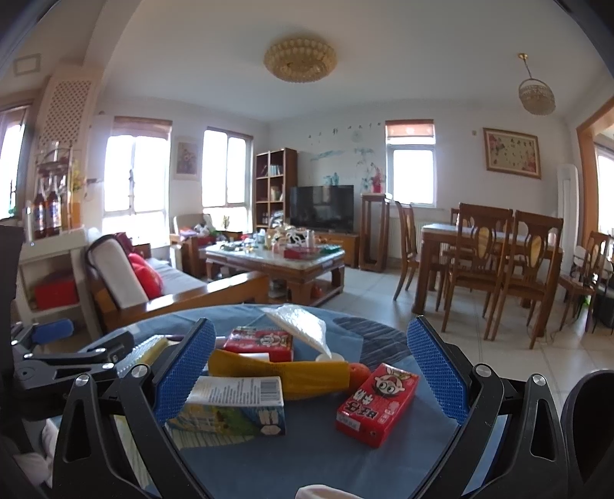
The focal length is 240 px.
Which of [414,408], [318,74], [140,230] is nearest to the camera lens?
[414,408]

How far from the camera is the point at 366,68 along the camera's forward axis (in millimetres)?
2407

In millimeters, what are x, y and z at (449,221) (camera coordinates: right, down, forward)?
(2233, -577, 3248)

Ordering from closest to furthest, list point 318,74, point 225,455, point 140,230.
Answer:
point 225,455, point 318,74, point 140,230

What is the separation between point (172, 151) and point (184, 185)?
65.1 cm

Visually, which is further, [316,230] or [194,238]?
[316,230]

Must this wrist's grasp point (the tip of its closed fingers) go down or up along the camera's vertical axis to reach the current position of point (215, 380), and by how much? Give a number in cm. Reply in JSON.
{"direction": "down", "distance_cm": 7.5}

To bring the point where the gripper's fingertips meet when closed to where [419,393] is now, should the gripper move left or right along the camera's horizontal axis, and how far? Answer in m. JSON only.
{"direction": "right", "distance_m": 0.132}

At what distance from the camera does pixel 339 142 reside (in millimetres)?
4070

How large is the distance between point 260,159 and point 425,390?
5.16 metres

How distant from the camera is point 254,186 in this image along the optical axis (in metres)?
4.83

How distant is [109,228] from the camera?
2532mm

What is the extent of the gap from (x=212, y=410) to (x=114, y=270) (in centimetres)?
90.9

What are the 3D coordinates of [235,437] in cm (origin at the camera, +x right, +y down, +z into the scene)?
(-6.6, 16.4, 16.5)

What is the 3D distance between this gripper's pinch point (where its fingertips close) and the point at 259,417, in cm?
11.0

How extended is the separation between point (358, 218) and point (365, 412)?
3.92 m

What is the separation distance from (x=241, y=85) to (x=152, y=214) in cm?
247.4

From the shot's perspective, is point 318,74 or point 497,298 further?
point 318,74

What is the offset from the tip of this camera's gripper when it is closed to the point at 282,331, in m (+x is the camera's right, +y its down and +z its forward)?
(-0.036, 0.068, 0.196)

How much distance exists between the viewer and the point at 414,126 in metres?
3.29

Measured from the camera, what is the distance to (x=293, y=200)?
14.458ft

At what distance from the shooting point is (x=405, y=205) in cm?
246.0

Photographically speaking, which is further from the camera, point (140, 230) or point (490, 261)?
point (140, 230)

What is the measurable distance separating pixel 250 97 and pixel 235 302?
3.85m

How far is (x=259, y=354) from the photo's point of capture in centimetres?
26.2

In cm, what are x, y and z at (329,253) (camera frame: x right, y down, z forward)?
(22.4, -4.1, 241.8)

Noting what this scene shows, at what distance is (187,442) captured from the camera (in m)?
0.15
